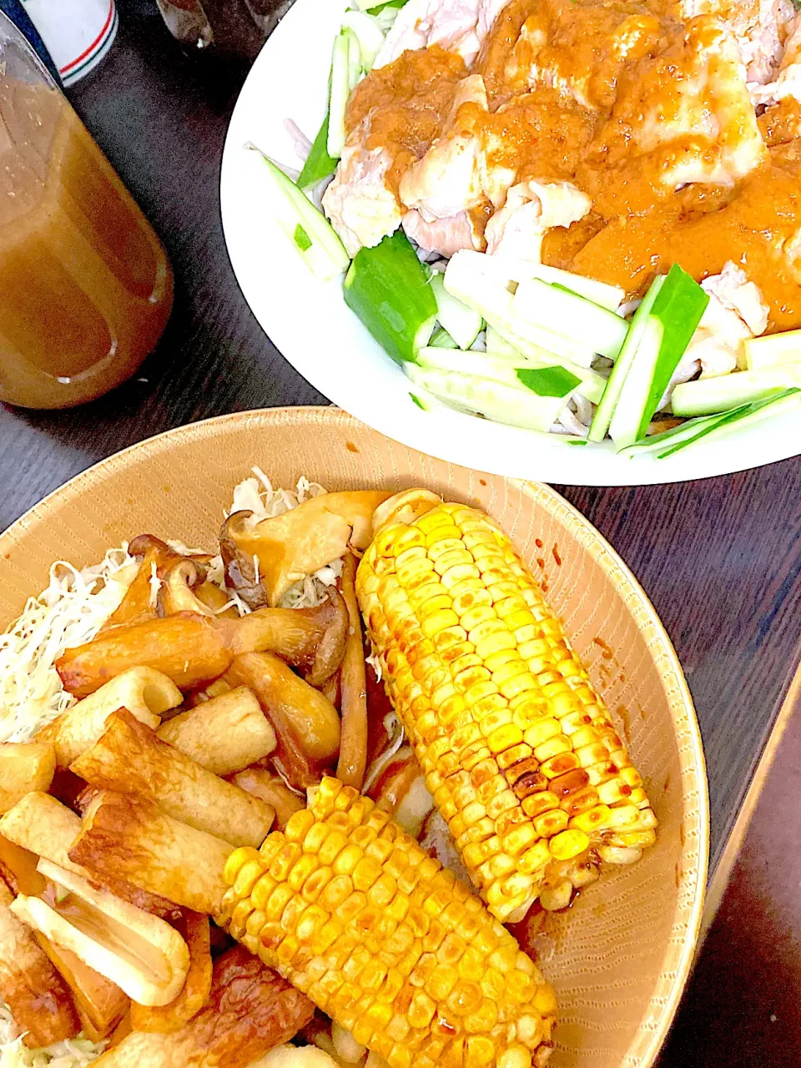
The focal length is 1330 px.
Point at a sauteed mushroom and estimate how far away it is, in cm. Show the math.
Position in the image: (294, 542)
Edge pixels: (227, 575), (387, 496)
Size in the image = √((387 − 227)² + (575 − 496)²) = 178 px
Real size ≈ 5.1 cm
Distance = focal length × real size / size in the image = 1330 × 5.1 / 178 = 38.1 cm
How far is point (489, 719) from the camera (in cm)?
33.7
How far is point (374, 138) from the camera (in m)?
0.364
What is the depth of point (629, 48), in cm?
34.1
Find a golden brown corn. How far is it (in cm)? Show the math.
Position in the image: (498, 709)
Edge pixels: (411, 523), (578, 885)
Size in the image = √((578 − 411)² + (885 − 523)²) = 399 px
Real size ≈ 10.2 cm
Distance = focal length × real size / size in the image = 1330 × 10.2 / 399 = 34.0 cm
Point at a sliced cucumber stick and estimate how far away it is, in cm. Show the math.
Position in the image: (658, 354)
Edge pixels: (620, 447), (687, 274)
Size in the image = √((687 − 620)² + (447 − 274)²) = 186 px
Real size ≈ 4.6 cm
Distance = focal length × real size / size in the image = 1330 × 4.6 / 186 = 32.9 cm
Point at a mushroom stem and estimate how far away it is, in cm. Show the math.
Position in the image: (354, 689)
Edge pixels: (350, 552), (358, 789)
Size in the image = √((358 − 350)² + (789 − 552)²) = 237 px
Real size ≈ 6.6 cm
Distance = focal length × real size / size in the image = 1330 × 6.6 / 237 = 37.0 cm
